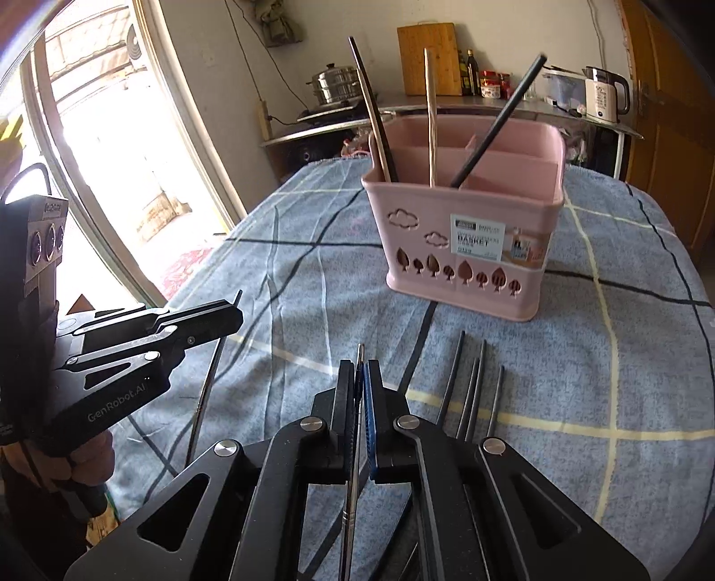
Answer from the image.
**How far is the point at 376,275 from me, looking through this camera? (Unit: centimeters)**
about 28.1 cm

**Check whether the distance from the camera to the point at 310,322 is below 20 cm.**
no

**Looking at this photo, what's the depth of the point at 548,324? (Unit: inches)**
about 7.4 in

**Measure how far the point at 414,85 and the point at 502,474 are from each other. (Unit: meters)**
about 1.600 m

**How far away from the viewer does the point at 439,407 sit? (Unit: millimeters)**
about 173 mm

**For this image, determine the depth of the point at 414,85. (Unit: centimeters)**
about 110.0 cm

